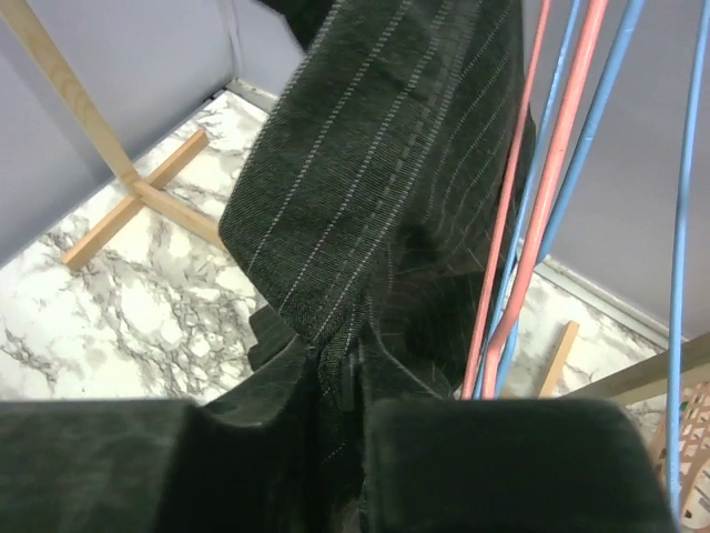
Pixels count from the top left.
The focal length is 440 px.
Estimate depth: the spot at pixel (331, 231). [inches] 4
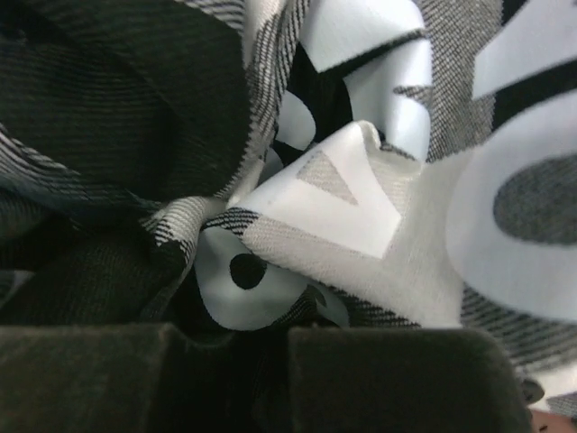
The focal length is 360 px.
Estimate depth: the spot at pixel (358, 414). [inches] 1
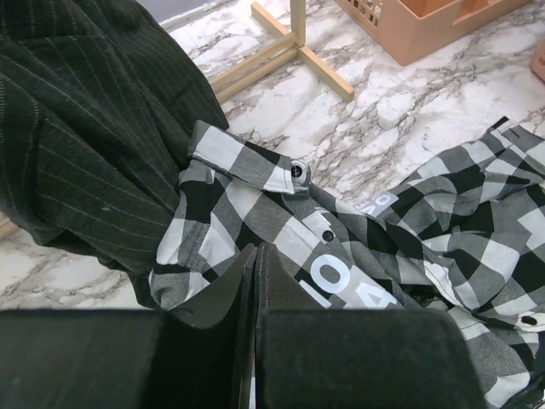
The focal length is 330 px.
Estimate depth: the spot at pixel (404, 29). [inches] 20
